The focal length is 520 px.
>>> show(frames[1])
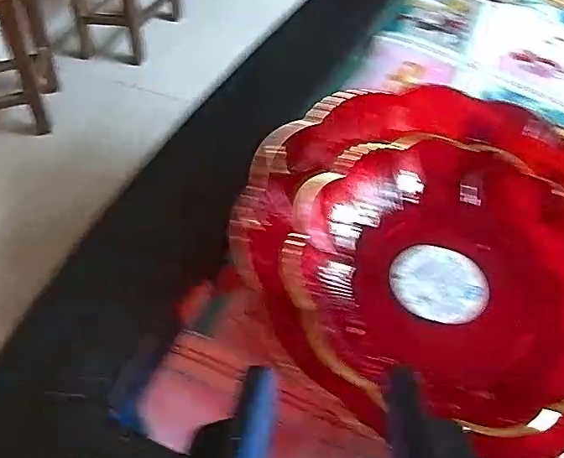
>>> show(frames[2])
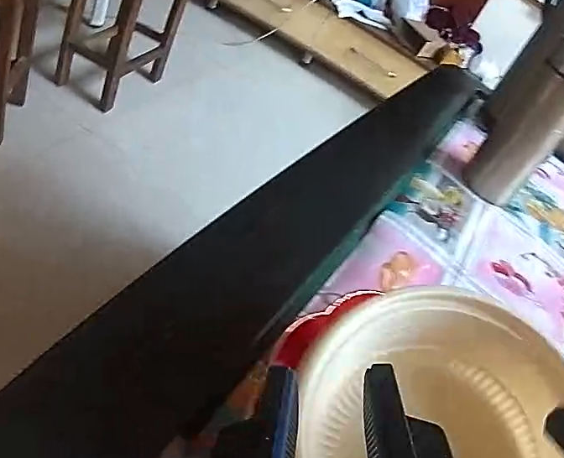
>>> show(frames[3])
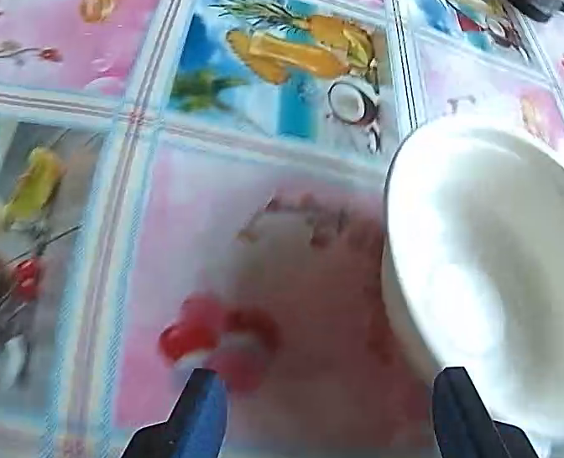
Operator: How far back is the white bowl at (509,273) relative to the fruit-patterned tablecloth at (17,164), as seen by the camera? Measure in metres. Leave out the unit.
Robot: 0.05
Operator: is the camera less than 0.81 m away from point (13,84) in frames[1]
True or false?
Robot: false
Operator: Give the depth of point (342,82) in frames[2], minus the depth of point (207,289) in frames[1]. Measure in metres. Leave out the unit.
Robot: 2.11
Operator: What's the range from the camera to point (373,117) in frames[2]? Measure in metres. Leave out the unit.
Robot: 0.53
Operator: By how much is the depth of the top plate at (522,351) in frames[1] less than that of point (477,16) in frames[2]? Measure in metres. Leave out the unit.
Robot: 2.05
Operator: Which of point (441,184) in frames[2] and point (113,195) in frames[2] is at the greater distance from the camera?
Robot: point (113,195) in frames[2]
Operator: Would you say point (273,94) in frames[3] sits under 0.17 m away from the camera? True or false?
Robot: false
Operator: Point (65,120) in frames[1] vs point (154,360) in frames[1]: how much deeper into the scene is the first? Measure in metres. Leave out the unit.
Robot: 1.20
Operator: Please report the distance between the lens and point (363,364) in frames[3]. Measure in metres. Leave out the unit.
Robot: 0.21
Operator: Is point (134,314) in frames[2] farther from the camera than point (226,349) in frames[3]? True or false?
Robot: true
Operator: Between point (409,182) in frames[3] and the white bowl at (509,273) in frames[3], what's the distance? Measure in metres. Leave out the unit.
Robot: 0.10
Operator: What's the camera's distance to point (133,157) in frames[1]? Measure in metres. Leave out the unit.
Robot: 1.33
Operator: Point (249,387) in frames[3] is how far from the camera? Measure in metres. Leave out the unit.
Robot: 0.19
